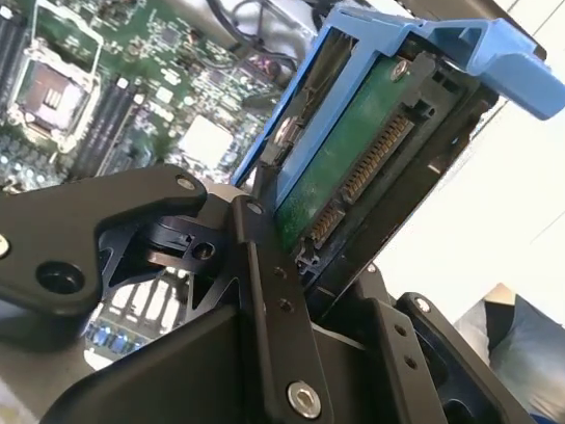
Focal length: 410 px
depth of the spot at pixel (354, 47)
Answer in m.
0.126 meters
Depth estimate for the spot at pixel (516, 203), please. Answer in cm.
53.1 centimeters
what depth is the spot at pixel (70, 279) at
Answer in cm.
6.6 centimeters
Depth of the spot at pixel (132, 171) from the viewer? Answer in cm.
9.7 centimeters
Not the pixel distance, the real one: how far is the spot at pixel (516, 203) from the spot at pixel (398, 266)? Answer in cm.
17.2 centimeters
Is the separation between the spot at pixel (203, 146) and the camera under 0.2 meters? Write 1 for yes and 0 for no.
0
